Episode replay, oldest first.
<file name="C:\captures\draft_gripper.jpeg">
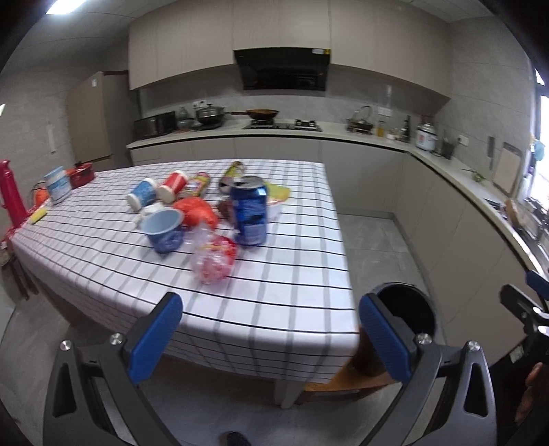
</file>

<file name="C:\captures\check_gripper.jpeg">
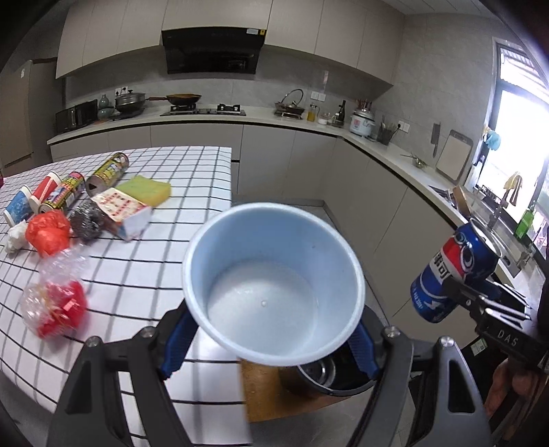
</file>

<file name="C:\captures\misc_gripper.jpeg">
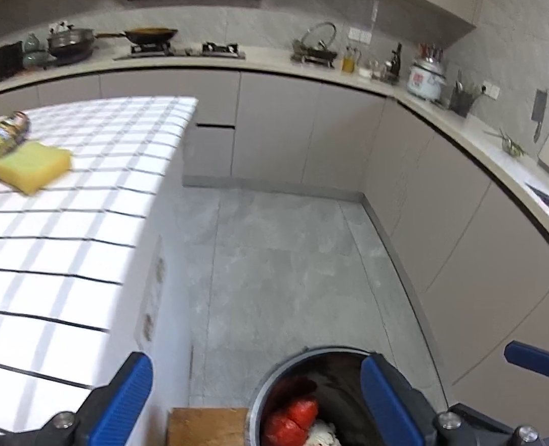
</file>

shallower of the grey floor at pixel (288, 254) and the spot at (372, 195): the grey floor at pixel (288, 254)
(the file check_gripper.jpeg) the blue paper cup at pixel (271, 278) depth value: 13.1 centimetres
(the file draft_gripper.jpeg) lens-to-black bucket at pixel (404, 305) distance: 52.7 centimetres
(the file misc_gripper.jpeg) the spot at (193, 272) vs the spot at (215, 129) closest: the spot at (193, 272)
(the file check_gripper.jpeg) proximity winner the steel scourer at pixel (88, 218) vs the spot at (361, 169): the steel scourer at pixel (88, 218)
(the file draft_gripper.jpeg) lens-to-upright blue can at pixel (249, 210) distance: 31.6 centimetres
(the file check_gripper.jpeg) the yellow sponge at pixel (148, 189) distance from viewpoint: 30.8 centimetres
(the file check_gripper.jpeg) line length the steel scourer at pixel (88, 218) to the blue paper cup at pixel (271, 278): 26.4 centimetres
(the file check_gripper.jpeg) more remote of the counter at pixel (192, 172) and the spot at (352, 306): the counter at pixel (192, 172)
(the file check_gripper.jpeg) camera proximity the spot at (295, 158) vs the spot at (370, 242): the spot at (370, 242)
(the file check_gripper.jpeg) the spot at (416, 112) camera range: 128.9 centimetres
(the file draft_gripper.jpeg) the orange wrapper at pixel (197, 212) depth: 38.4 centimetres
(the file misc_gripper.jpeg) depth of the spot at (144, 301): 36.1 centimetres
